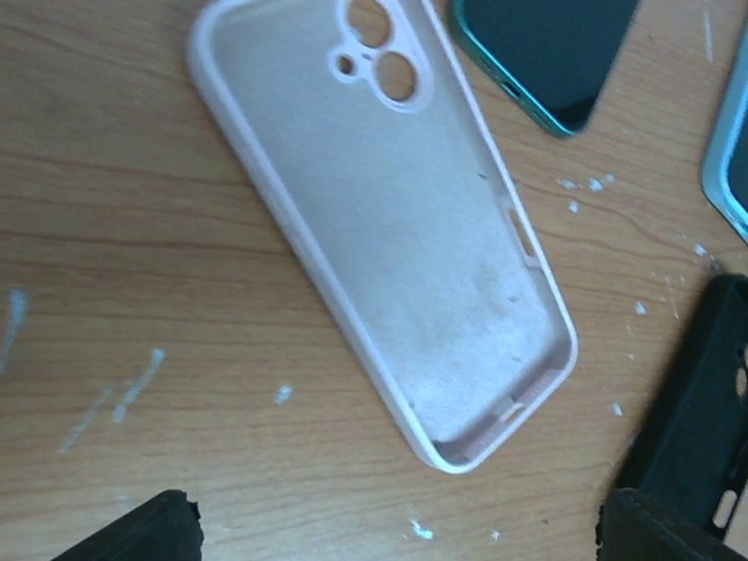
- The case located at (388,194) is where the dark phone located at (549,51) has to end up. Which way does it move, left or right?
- Left
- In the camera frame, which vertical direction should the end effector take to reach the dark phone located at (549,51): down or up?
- Up
